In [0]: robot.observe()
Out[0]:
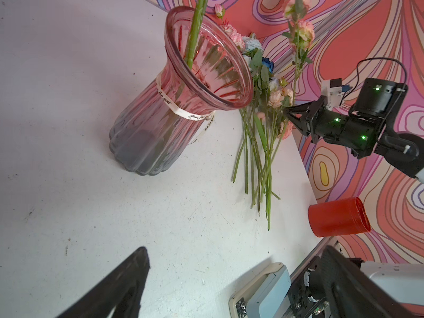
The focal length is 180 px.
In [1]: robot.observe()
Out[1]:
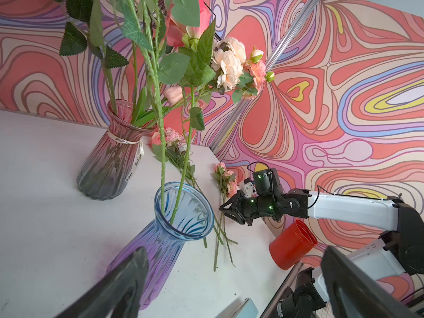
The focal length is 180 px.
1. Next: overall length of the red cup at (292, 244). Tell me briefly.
In the real world, the longest dimension of the red cup at (292, 244) is about 0.185m.
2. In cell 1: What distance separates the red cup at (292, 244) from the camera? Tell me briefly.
From the lens, the red cup at (292, 244) is about 0.647m away.
